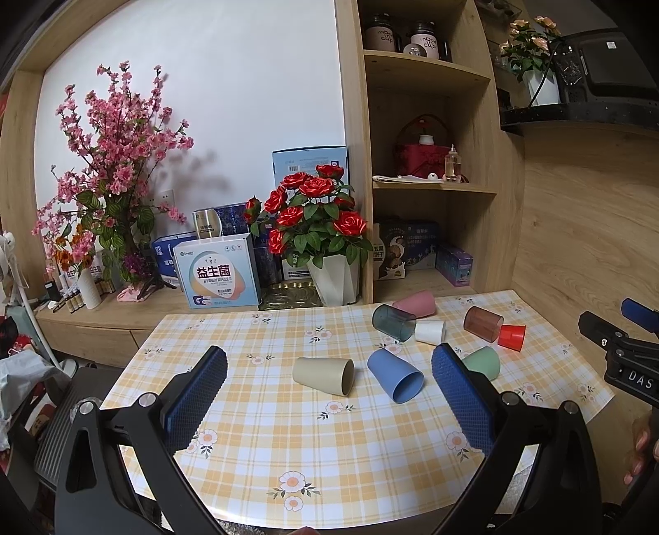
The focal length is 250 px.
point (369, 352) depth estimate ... 550 millimeters
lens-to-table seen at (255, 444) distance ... 337 millimeters
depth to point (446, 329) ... 602 millimeters
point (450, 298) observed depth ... 741 millimeters
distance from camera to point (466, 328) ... 569 millimeters
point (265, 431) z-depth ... 365 millimeters
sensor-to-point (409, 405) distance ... 399 millimeters
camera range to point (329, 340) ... 602 millimeters
